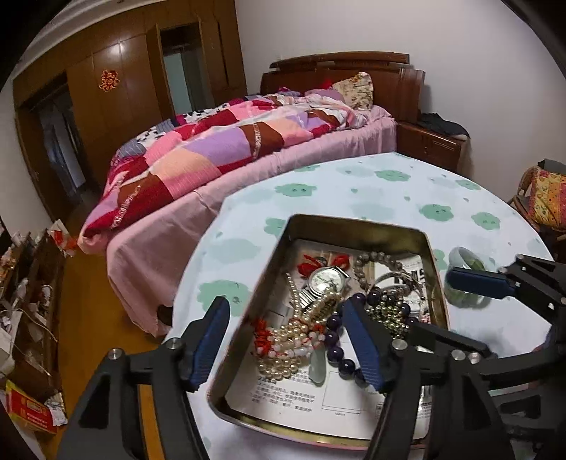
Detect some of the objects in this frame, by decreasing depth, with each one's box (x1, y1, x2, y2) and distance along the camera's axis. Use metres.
yellow floral cushion: [331, 72, 373, 110], 1.356 m
wooden nightstand: [397, 122, 466, 172], 1.268 m
wooden bed: [260, 52, 425, 123], 1.192 m
patchwork blanket: [79, 94, 368, 245], 0.709 m
silver wristwatch: [299, 266, 350, 309], 0.202 m
dark purple bead necklace: [324, 286, 416, 387], 0.165 m
pearl necklace: [255, 272, 341, 380], 0.146 m

